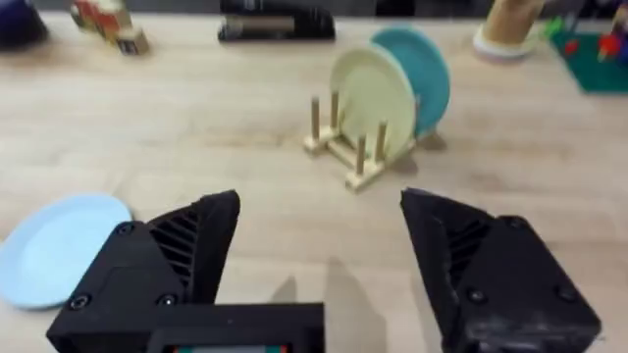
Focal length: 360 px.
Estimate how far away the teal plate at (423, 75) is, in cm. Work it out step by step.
Real size ≈ 9.8 cm
Opposite edges: (397, 27), (439, 119)
Apparent size = √((439 − 397)² + (119 − 27)²) = 101 px
Distance from the camera = focal length × real size / apparent size = 360 × 9.8 / 101 = 34.9 cm
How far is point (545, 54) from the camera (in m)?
0.518
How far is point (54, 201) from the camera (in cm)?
36.7
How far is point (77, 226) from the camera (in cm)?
33.9
